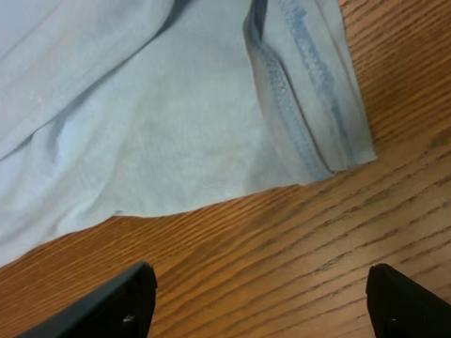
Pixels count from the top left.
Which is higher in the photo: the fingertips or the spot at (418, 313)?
the fingertips

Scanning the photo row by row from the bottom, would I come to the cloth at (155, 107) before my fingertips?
no

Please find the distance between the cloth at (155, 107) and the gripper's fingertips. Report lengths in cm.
11.8cm

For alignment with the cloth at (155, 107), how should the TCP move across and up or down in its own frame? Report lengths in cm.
5.9cm to the left, 3.1cm up

